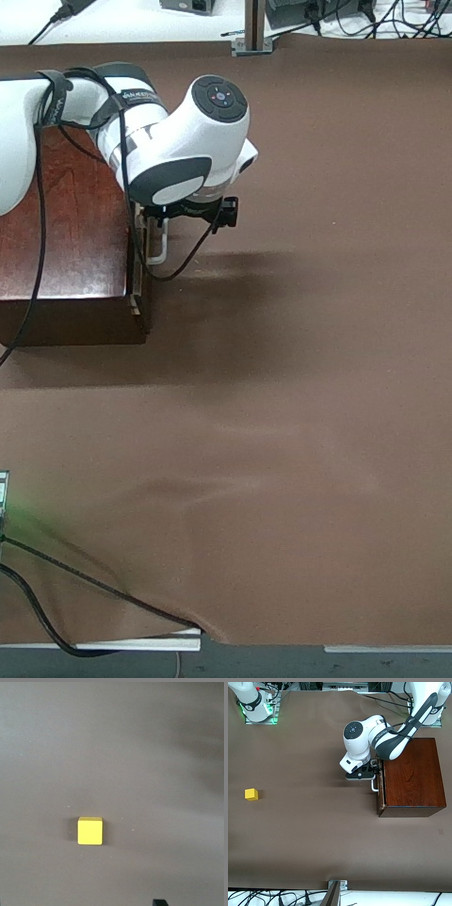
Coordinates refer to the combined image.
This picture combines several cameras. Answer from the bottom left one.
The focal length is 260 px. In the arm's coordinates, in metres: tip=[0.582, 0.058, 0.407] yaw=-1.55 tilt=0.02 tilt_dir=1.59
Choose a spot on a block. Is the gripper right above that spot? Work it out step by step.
Block: at (89, 831)
Going straight down, the gripper lands at: (92, 819)
Gap right in the picture ~ -0.005 m
Gap up in the picture ~ -0.023 m
Picture right, in the arm's axes = (cos(yaw), sin(yaw)) = (cos(-1.55), sin(-1.55)) = (0.021, -1.000)
Picture up, in the arm's axes = (-sin(yaw), cos(yaw)) = (1.000, 0.021)
Move = gap right * picture right + gap up * picture up = -0.005 * (0.021, -1.000) + (-0.023) * (1.000, 0.021) = (-0.023, 0.005) m
Goal = tip + move = (0.582, 0.058) + (-0.023, 0.005) = (0.559, 0.063) m
Length of the move = sqrt((-0.023)**2 + 0.005**2) = 0.024 m
Lined up (within 0.02 m)? 0.024 >= 0.02, so no
